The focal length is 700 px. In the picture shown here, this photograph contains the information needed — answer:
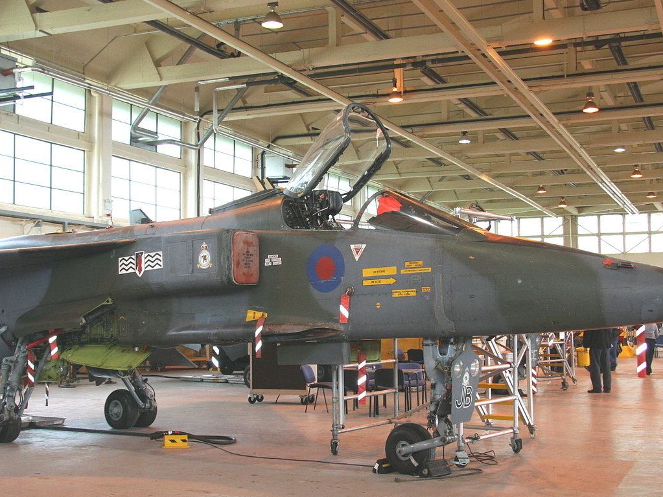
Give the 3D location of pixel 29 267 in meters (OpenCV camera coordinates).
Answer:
(-3.93, 0.24, 8.92)

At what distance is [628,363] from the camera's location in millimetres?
27406

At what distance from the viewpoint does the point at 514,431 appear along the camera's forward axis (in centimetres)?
822

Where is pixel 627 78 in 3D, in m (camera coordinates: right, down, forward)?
(6.49, -3.72, 16.01)

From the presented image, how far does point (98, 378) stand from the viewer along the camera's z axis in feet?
44.0

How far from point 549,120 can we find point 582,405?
8363 mm

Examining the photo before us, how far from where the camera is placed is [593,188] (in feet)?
114

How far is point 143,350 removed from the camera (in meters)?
8.71

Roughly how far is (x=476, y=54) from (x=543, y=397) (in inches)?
284

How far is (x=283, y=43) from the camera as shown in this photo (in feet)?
62.7

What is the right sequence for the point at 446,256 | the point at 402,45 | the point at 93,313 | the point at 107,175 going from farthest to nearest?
the point at 107,175 > the point at 402,45 > the point at 93,313 > the point at 446,256

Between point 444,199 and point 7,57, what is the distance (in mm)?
25867

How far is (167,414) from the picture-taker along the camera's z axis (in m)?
11.9

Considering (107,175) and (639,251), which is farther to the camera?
(639,251)

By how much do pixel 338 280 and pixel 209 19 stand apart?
10153 mm

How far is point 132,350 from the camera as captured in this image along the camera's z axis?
873 cm

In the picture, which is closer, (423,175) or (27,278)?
(27,278)

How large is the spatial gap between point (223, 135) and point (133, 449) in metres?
18.6

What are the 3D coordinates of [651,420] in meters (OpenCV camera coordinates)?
(5.02, 2.71, 11.21)

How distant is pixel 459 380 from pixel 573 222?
3876 cm

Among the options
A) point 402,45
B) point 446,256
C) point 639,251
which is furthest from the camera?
point 639,251

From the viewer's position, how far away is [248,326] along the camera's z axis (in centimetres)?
746
